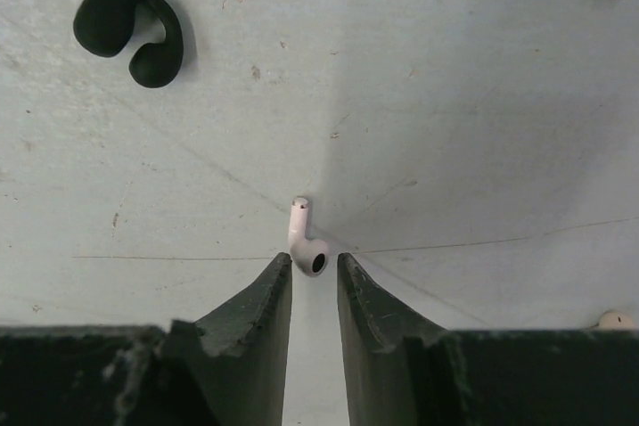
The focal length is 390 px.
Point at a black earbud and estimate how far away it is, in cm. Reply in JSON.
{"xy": [104, 18], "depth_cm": 9.5}
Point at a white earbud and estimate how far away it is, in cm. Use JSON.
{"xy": [309, 251], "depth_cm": 15.0}
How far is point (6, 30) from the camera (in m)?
0.103
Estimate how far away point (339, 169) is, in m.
0.139
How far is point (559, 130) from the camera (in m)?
0.139
